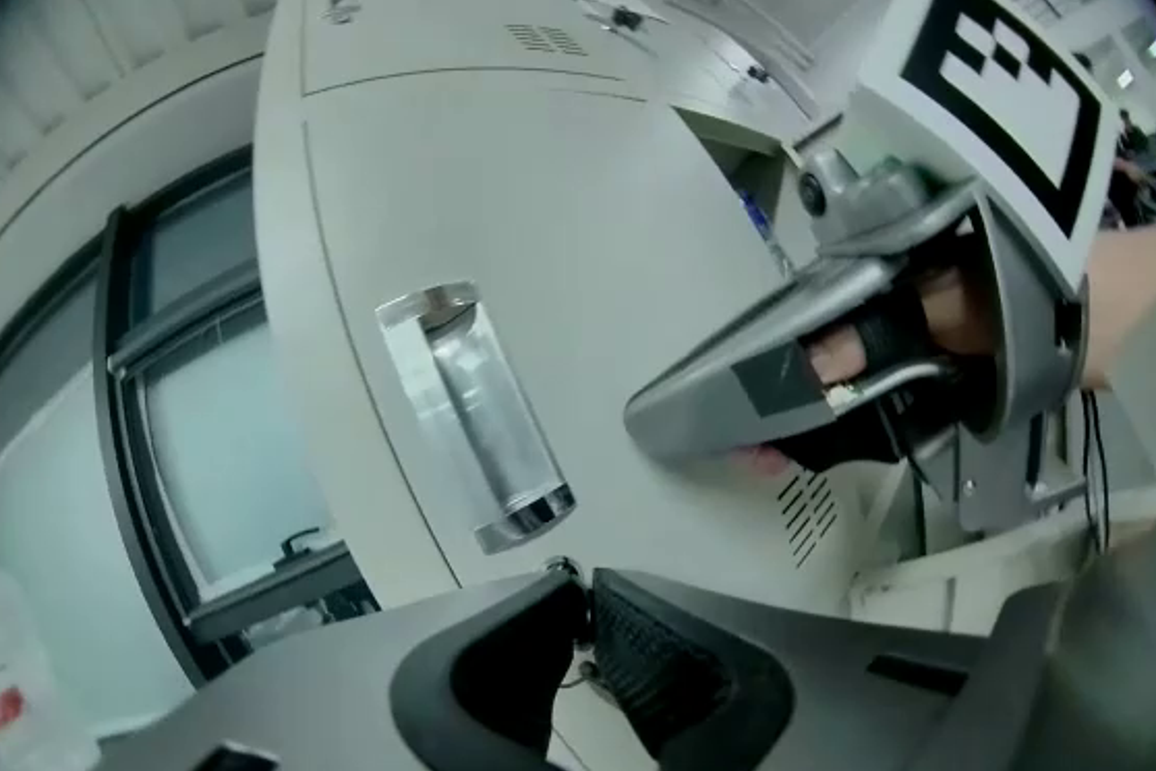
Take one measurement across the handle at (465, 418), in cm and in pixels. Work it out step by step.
Physical size: about 4.0 cm
Edge pixels: (427, 436), (521, 392)
Size in pixels = sqrt((521 - 427)^2 + (436 - 392)^2) = 104 px
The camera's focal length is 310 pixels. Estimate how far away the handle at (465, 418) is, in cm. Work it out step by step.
Distance = focal length * physical size / size in pixels = 310 * 4.0 / 104 = 11.9 cm
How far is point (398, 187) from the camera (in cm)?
11.7
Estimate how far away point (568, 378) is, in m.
0.134
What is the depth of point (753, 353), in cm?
7.8
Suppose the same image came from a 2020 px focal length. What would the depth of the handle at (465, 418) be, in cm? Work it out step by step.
Distance = focal length * physical size / size in pixels = 2020 * 4.0 / 104 = 77.7 cm
